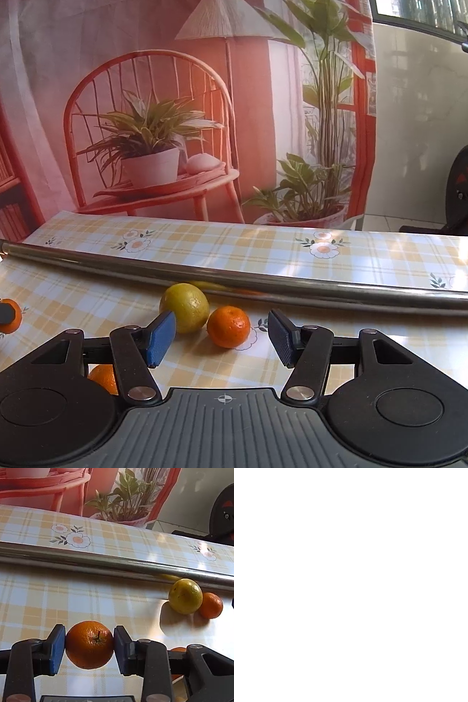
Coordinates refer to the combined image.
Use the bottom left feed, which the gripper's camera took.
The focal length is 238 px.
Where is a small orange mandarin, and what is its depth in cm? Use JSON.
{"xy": [90, 644], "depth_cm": 12.9}
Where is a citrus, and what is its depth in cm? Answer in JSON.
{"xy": [185, 596], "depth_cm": 28.1}
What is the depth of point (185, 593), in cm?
28.1
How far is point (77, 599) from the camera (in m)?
0.283
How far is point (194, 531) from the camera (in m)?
1.516
